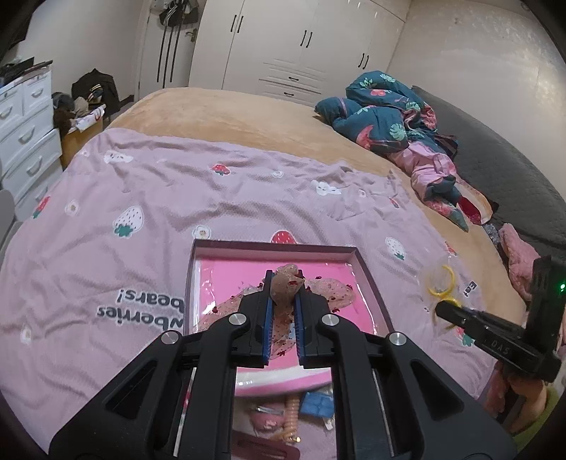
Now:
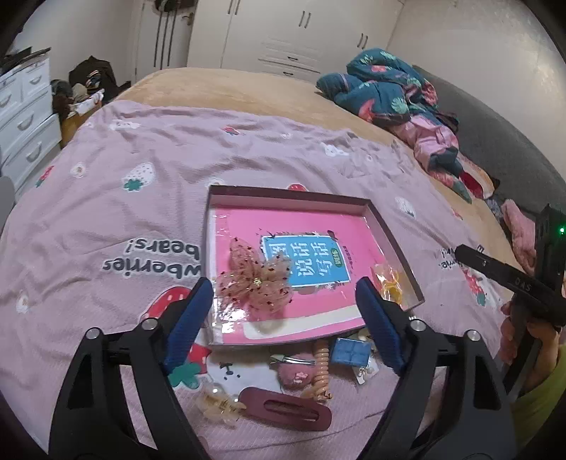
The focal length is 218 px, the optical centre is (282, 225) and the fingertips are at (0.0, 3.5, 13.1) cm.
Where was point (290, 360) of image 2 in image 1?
[261, 409]
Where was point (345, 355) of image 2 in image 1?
[313, 408]
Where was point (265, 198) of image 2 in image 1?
[248, 250]
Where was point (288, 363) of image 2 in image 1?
[259, 412]
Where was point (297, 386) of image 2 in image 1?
[268, 430]
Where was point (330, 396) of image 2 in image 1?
[298, 440]
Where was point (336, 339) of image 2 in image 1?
[305, 394]
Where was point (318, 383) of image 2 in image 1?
[287, 429]
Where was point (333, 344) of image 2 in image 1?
[303, 398]
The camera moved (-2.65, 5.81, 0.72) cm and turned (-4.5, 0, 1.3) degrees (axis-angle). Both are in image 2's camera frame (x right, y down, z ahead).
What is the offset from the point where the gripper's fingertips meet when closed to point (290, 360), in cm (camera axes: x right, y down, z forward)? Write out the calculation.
In image 1: (261, 409)
Lens distortion: too large to triangulate
Depth by eye ≈ 18.9 cm
Right of the camera ≈ 0.8 cm
Down from the camera ≈ 13.6 cm
From the fingertips = (right, down, depth) - fingertips = (0.8, 13.6, 18.9) - (0.0, 3.5, 13.1) = (0.8, 10.1, 5.8) cm
Between the fingers? no
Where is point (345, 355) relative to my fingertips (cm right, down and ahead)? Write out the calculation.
In image 1: (313, 408)
Lens distortion: large, but it has little effect on this depth
Without the rotation = (313, 408) rotated by (4.5, 0, -1.3) degrees = (315, 380)
Disparity in x = 315 - 345 = -30 px
Pixels from centre = 315 - 282 = 33 px
Depth = (focal length · move right - pixels from centre · move ahead) / disparity = (218 · (-2.65) - 33 · 0.72) / (-30) = (-577.7 - 23.76) / (-30) = -601.46 / (-30) = 20.0 cm
Right of the camera ≈ 6.9 cm
Down from the camera ≈ 14.2 cm
From the fingertips = (right, down, depth) - fingertips = (6.9, 14.2, 20.0) - (0.0, 3.5, 13.1) = (6.9, 10.7, 6.9) cm
Between the fingers? no
